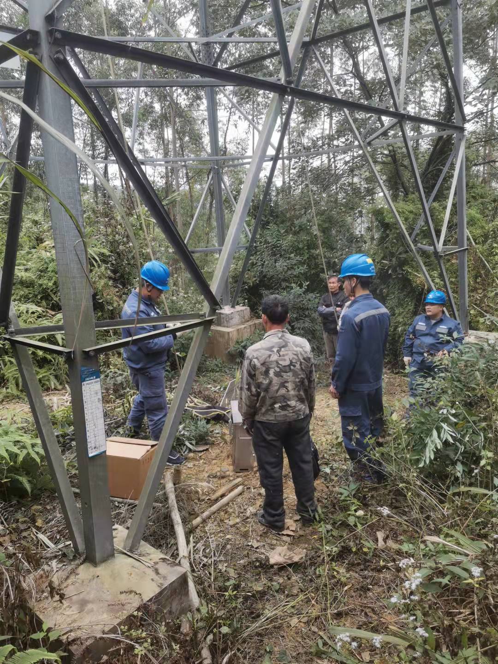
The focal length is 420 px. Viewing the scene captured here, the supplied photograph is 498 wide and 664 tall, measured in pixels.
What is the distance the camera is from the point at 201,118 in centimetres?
2183

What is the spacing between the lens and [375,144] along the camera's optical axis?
723 cm

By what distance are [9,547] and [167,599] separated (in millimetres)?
1058

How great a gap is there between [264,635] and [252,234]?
6.14 meters

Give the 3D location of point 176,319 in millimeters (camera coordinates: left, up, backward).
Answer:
(468, 82, -2682)

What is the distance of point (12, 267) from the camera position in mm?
2518

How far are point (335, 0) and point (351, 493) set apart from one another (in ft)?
37.2

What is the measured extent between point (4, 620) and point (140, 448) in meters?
2.00

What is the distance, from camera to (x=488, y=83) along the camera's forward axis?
365 inches

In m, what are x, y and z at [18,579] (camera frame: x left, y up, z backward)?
(1.11, -1.19, -2.01)

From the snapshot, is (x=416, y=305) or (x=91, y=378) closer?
(x=91, y=378)

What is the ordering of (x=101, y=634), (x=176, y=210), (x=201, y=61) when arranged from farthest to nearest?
(x=176, y=210), (x=201, y=61), (x=101, y=634)

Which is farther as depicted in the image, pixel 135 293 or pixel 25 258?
pixel 25 258

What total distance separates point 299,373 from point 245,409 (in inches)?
21.6

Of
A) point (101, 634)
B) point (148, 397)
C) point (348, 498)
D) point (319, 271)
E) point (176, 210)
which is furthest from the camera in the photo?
point (176, 210)

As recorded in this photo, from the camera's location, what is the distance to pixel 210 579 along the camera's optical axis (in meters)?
2.87

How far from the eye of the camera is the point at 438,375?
3729 mm

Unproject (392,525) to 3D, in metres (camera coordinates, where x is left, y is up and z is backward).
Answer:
(-1.16, -1.57, -3.37)

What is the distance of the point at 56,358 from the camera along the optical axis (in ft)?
23.9

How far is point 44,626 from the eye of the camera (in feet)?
5.94

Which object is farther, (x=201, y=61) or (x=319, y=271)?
(x=319, y=271)

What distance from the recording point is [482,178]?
1675cm

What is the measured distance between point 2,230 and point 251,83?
8.24 metres
